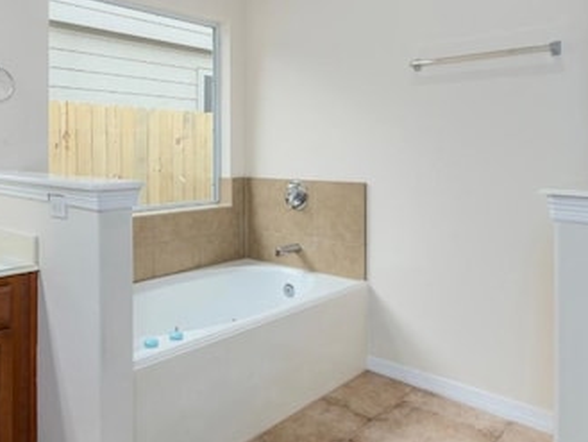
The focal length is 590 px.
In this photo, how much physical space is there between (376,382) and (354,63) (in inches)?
63.9

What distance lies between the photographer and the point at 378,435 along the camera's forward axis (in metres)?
2.59

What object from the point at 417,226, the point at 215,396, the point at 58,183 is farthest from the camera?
the point at 417,226

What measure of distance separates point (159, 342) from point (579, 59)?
7.11 ft

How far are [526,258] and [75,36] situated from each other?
2364 mm

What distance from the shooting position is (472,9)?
8.69ft

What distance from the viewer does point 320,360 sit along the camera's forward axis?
2.90 m

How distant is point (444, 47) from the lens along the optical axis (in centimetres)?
275

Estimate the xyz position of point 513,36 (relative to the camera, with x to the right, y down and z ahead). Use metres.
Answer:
(0.94, -0.80, 2.55)

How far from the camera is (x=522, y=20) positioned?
8.28 ft

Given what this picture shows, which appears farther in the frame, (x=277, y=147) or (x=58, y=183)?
(x=277, y=147)

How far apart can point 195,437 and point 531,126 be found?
185cm

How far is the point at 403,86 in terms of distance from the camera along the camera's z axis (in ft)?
9.53

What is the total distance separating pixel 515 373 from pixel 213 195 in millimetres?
1886

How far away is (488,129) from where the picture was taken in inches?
105

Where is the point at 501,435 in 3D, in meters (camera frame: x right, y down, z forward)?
(0.85, 0.88, 2.63)

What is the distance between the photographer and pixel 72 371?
1.98 m

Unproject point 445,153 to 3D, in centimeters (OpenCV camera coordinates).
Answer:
(71, -32, 281)

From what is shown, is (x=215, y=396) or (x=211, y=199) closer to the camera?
(x=215, y=396)

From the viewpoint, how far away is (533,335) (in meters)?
2.67

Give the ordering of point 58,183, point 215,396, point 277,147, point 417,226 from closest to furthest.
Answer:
point 58,183 < point 215,396 < point 417,226 < point 277,147

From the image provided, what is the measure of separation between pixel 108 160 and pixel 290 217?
3.52 feet
